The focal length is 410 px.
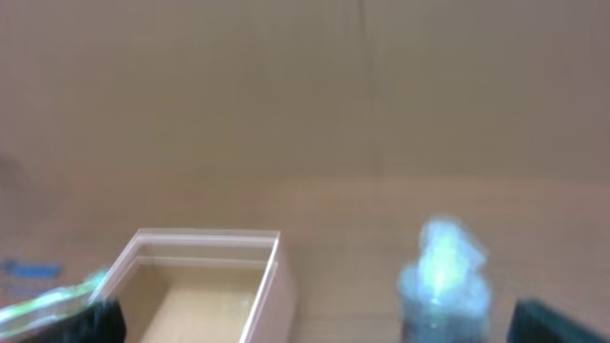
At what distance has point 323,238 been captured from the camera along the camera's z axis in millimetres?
573

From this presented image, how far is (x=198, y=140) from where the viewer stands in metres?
0.73

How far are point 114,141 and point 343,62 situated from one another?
0.49 metres

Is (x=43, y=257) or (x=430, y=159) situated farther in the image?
(x=43, y=257)

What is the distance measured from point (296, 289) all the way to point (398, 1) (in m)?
0.38

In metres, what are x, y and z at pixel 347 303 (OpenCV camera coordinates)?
(0.050, 0.156, 0.475)

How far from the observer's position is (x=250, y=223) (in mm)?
631

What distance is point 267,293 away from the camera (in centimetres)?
39.7

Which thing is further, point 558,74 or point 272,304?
point 558,74

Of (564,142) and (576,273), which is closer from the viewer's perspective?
(576,273)

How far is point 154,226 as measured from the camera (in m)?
0.67

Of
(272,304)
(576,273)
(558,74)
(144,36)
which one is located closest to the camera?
(272,304)

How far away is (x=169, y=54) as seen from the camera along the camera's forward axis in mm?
632

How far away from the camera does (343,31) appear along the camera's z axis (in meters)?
0.54

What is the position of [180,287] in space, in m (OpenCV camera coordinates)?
(-0.165, 0.154, 0.537)

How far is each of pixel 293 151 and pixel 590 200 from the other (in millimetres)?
435

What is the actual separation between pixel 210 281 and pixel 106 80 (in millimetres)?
414

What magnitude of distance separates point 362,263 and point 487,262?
5.95 inches

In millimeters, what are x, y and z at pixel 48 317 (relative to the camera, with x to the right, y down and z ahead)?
(-349, 199, 549)

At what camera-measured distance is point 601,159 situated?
1.778ft

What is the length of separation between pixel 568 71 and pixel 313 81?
12.88 inches

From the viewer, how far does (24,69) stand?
2.422 feet

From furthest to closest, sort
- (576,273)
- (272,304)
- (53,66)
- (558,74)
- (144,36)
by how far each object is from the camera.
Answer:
1. (53,66)
2. (144,36)
3. (558,74)
4. (576,273)
5. (272,304)
